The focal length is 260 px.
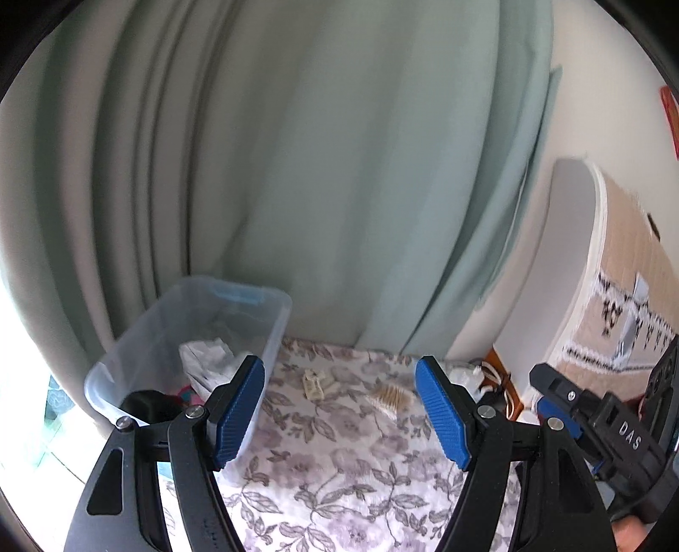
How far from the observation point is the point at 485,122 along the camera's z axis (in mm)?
290

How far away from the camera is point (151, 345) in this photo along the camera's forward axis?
0.319m

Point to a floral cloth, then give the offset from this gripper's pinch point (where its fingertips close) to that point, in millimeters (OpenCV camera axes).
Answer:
(339, 467), offset (3, 230, 200)

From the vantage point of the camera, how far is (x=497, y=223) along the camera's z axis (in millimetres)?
380

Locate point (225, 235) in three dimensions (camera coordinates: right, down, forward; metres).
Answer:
(-0.201, -0.101, 0.430)

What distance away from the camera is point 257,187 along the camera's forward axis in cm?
38.8

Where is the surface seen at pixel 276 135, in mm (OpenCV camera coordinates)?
(-95, -242, 342)

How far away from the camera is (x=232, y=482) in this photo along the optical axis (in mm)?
267

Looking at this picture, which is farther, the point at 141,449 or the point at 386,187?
the point at 386,187

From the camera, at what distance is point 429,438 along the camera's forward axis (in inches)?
15.61

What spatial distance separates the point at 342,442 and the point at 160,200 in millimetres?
495

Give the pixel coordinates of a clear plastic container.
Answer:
(271,327)

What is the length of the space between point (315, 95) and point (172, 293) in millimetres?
384

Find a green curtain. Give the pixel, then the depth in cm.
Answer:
(318, 169), 37.1 cm

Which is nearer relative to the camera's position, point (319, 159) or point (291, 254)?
point (319, 159)

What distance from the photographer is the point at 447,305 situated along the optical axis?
1.603ft

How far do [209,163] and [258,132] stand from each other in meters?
0.097

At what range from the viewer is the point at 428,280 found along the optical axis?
449 mm

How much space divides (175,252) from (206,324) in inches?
6.03

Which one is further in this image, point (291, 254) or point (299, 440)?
point (291, 254)
